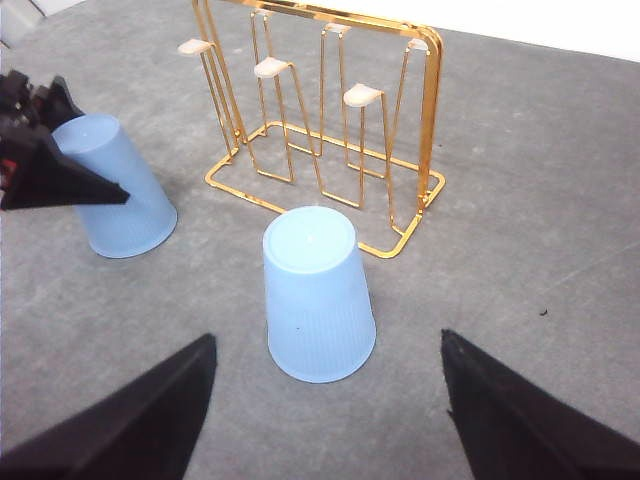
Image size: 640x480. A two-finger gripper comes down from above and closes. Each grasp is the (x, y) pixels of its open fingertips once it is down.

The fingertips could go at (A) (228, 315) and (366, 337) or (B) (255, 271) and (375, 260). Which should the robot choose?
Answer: B

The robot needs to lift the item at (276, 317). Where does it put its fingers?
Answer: [[250, 290], [378, 270]]

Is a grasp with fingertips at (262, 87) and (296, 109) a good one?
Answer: Yes

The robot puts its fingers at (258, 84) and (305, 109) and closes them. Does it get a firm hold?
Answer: Yes

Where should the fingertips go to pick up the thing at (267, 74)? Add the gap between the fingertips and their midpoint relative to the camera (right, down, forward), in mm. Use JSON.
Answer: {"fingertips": [[261, 92], [305, 96]], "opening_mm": 37, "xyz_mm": [-37, -118, 371]}

